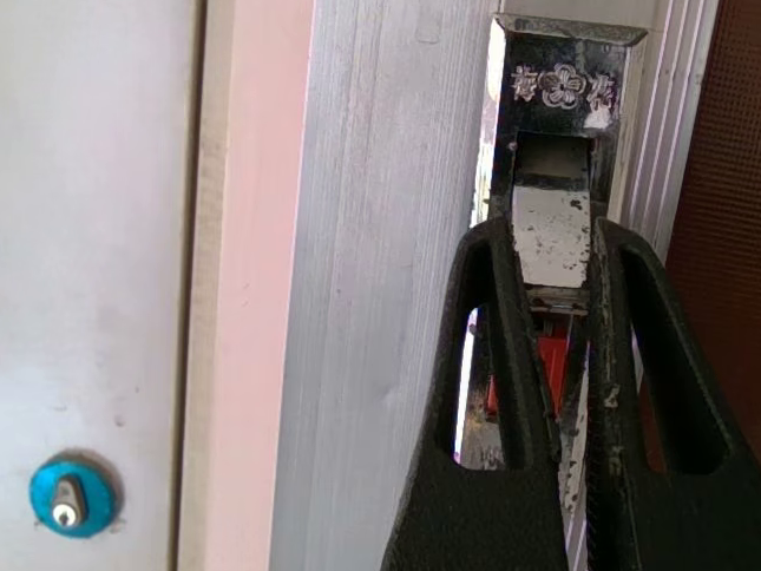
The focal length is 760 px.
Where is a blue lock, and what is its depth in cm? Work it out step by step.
Position in the image: (74, 500)
Endpoints: (30, 497), (116, 497)
Apparent span = 116 - 30 = 86 px
Real span: about 5.3 cm
Depth = focal length * real span / apparent span = 760 * 5.3 / 86 = 46.8 cm
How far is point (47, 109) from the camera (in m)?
0.407
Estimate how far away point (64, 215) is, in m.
0.418
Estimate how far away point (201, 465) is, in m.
0.441
